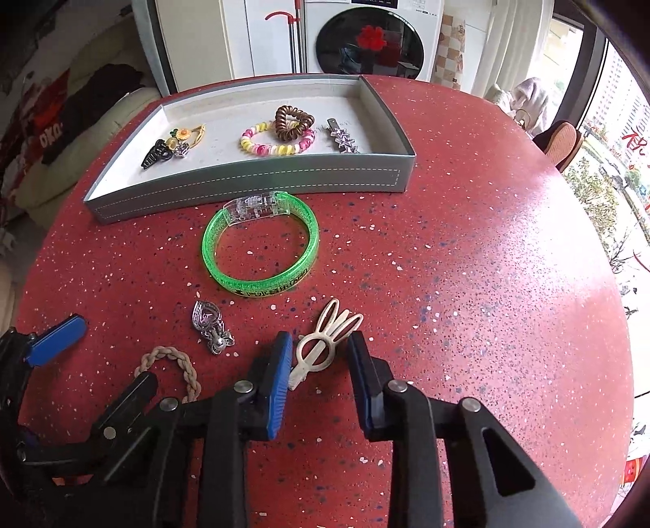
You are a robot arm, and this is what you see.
Q1. The point at (284, 381) is it farther from camera than the point at (403, 305)?
A) No
B) Yes
A1. A)

Q2. The point at (395, 201) is it farther from camera than the point at (478, 152)?
A) Yes
B) No
A2. B)

Q3. The point at (326, 125) is it farther from camera than the point at (139, 195)?
A) Yes
B) No
A3. A)

Q4. Please report the distance between the lens and the point at (303, 369).
A) 36.6 cm
B) 25.3 cm
C) 17.5 cm
D) 12.1 cm
A4. D)

